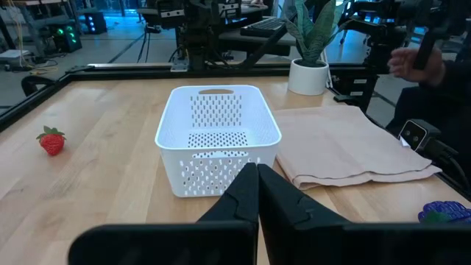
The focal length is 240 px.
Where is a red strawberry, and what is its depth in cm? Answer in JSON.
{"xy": [51, 141], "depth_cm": 36.6}
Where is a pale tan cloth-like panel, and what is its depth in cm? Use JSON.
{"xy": [346, 147], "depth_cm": 39.7}
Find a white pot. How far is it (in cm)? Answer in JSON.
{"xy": [307, 79], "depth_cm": 58.6}
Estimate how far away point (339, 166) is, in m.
0.355
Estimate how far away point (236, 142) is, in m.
0.410
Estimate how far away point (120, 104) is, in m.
0.535
